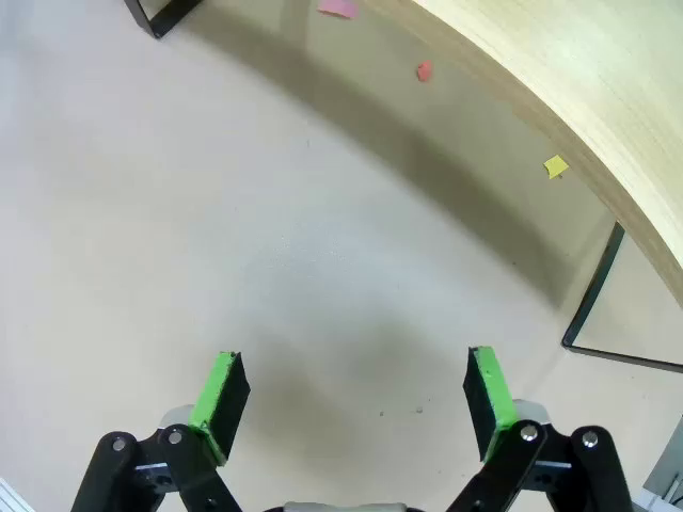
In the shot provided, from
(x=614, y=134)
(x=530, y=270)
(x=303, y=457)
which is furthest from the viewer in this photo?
(x=530, y=270)

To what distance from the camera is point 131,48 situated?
0.239 m

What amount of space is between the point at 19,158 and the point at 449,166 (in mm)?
339

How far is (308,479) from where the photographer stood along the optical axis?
0.774 feet

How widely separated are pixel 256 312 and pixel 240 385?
113 millimetres

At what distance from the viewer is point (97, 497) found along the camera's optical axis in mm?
66

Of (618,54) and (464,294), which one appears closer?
(618,54)

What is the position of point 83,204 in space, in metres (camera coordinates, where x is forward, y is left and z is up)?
(0.231, 0.184, 0.043)

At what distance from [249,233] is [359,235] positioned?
0.071 metres

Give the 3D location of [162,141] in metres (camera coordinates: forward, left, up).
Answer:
(0.239, 0.124, 0.085)

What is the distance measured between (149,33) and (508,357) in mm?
369

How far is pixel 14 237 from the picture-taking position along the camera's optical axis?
0.730 feet

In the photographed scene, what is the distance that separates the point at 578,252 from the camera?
265 millimetres

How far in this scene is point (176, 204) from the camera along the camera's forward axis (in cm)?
23.8

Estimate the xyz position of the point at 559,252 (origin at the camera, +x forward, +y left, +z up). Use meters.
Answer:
(0.263, -0.167, 0.009)

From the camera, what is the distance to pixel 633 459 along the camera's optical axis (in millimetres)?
263

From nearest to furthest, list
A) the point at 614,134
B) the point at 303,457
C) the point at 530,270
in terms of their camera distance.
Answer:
the point at 614,134 → the point at 303,457 → the point at 530,270

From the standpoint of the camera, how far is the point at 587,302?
0.263m

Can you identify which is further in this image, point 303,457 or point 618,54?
point 303,457

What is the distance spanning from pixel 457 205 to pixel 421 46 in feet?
0.425

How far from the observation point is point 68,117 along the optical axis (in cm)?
23.2

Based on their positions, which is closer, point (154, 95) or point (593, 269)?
point (154, 95)

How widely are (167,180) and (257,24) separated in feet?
0.454
